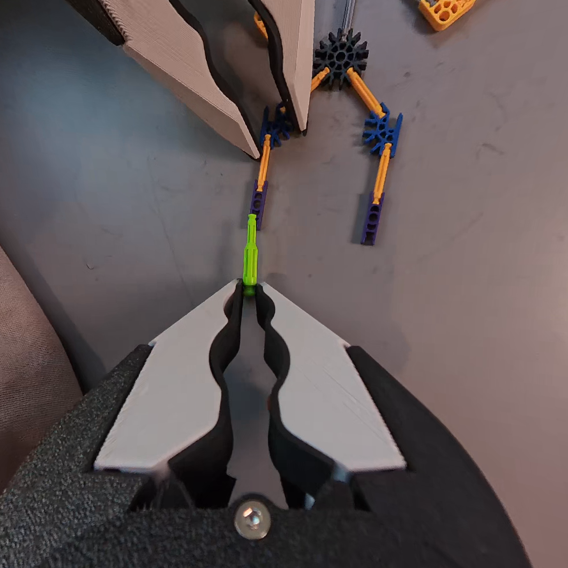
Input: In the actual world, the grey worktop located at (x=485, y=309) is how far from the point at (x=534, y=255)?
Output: They're about 2.8cm apart.
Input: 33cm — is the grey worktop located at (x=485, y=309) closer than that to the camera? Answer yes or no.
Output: Yes.
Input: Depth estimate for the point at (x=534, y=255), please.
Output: Roughly 14.4cm from the viewpoint.
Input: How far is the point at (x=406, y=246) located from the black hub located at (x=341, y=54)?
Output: The distance is about 8.8cm.
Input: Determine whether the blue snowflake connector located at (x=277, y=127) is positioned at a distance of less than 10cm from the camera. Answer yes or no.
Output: No.
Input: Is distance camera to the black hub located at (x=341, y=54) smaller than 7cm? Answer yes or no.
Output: No.
